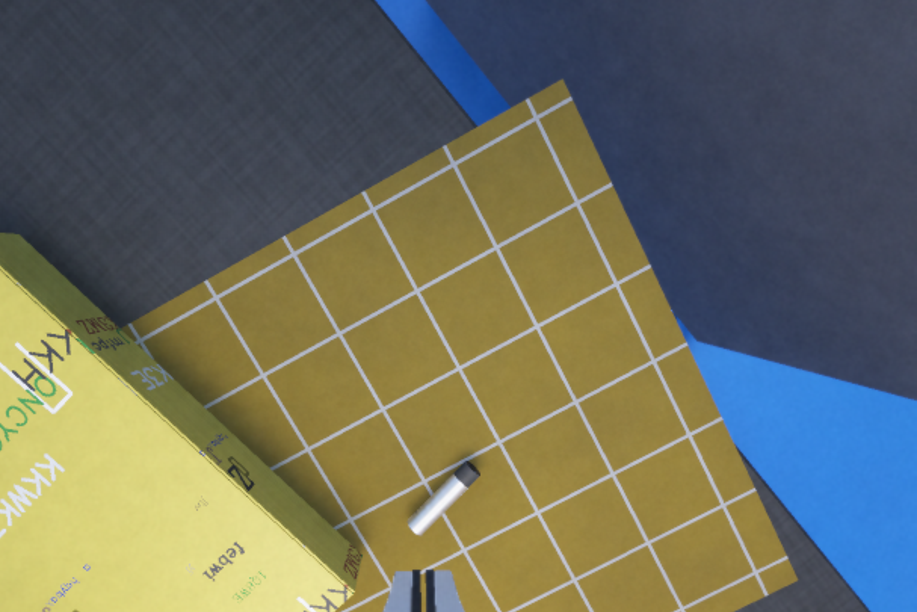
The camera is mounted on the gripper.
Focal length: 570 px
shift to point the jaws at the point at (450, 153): right 1 centimetre and up 12 centimetres
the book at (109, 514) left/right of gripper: left
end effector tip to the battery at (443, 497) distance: 16 centimetres
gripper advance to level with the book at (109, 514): 13 centimetres
